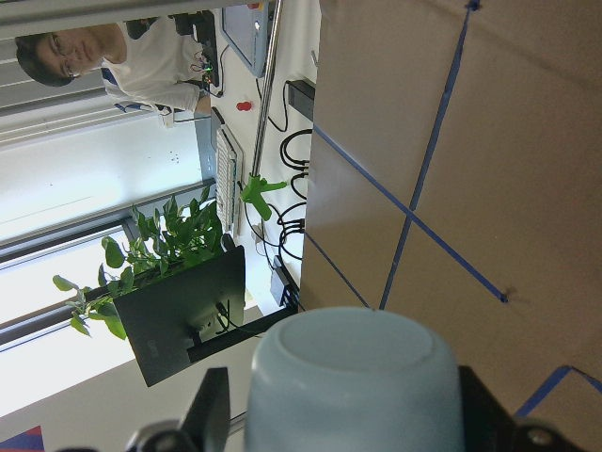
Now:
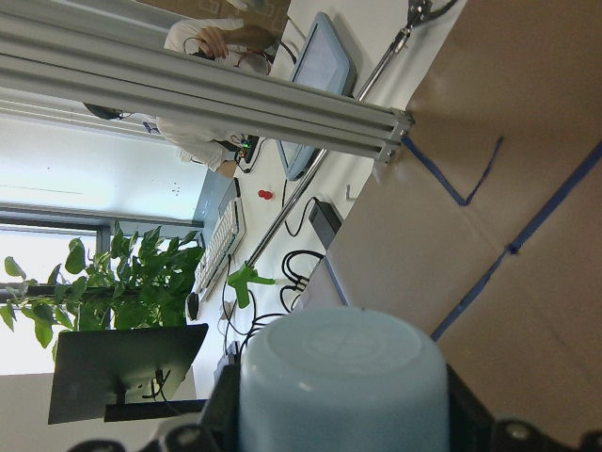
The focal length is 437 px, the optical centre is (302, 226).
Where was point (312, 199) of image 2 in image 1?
[286, 83]
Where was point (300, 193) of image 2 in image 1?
[270, 82]
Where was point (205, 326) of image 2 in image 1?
[241, 248]
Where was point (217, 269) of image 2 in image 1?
[234, 201]
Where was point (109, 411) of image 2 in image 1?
[192, 354]
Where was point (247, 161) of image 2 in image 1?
[216, 85]
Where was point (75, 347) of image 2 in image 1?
[135, 308]
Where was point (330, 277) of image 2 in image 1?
[326, 142]
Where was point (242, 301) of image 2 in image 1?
[265, 214]
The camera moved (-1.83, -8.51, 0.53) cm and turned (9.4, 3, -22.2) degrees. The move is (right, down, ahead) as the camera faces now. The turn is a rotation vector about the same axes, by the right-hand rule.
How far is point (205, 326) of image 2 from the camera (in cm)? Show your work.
Same point in image 1: (241, 248)
Lens distortion: small
Corrected for the turn = (241, 248) rotated by (-9.4, -3, 22.2) degrees = (199, 290)
Shift in y = 290 - 326 = -36 px
Pixels from centre = 290 - 226 = 64 px
Depth = (focal length * move down - pixels from centre * move ahead) / shift = (437 * (-8.51) - 64 * 0.53) / (-36) = (-3718.87 - 33.92) / (-36) = -3752.79 / (-36) = 104.2 cm
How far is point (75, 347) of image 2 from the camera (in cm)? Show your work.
Same point in image 1: (135, 308)
Lens distortion: small
Corrected for the turn = (135, 308) rotated by (-9.4, -3, 22.2) degrees = (69, 307)
Shift in y = 307 - 347 = -40 px
Pixels from centre = 307 - 226 = 81 px
Depth = (focal length * move down - pixels from centre * move ahead) / shift = (437 * (-8.51) - 81 * 0.53) / (-40) = (-3718.87 - 42.93) / (-40) = -3761.8 / (-40) = 94.0 cm
